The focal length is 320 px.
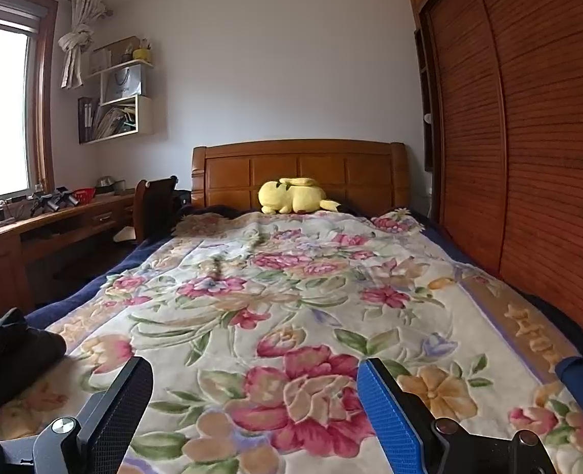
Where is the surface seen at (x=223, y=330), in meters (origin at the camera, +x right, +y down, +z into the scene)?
(-0.150, 0.208, 0.667)

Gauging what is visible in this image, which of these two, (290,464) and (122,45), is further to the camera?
(122,45)

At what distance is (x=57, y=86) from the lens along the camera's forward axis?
59.83 inches

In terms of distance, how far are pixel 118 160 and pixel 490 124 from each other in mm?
2322

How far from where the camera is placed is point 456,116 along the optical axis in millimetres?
1314

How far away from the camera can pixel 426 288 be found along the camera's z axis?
0.806 m

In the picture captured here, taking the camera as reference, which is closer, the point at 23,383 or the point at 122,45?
the point at 23,383

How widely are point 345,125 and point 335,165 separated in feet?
0.959

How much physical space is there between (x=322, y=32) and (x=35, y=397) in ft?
7.696

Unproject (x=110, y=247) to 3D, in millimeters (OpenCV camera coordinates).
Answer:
(-1007, 38, 1566)

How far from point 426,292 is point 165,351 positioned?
666 millimetres

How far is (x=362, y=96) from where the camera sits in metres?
1.907

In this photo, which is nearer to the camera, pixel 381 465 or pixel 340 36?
pixel 381 465

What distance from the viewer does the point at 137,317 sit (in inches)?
27.59

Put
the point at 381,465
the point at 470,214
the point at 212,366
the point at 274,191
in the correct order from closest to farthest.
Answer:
the point at 381,465 → the point at 212,366 → the point at 470,214 → the point at 274,191

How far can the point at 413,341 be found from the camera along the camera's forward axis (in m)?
0.602

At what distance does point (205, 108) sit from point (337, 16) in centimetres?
114.9

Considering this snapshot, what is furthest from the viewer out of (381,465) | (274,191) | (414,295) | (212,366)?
(274,191)

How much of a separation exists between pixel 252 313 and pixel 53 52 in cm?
218.3

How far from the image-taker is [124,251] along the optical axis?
1490mm

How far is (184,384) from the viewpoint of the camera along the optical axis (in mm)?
481

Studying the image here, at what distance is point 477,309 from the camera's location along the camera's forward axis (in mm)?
633

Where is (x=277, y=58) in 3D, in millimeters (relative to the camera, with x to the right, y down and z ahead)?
(-56, -1215, 1894)
